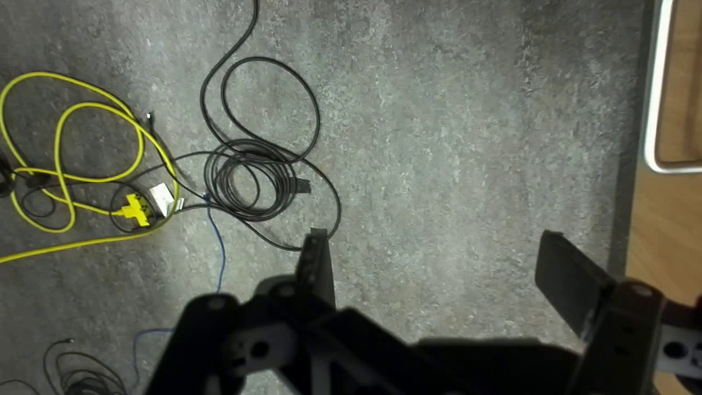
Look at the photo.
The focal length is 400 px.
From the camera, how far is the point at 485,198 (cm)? ~103.8 cm
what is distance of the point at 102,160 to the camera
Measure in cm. ~120.7 cm
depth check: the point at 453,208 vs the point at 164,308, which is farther the point at 164,308
